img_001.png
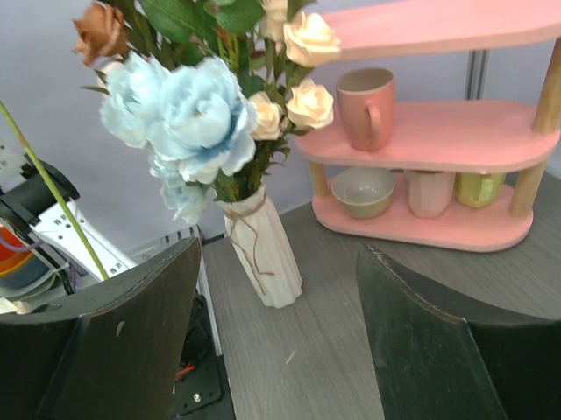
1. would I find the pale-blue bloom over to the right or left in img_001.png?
left
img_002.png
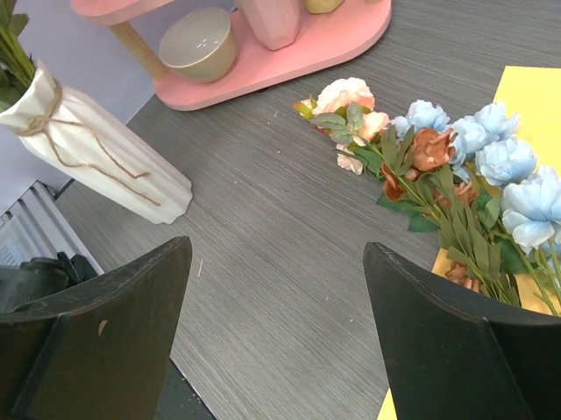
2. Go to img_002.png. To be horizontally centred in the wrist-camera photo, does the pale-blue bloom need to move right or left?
left
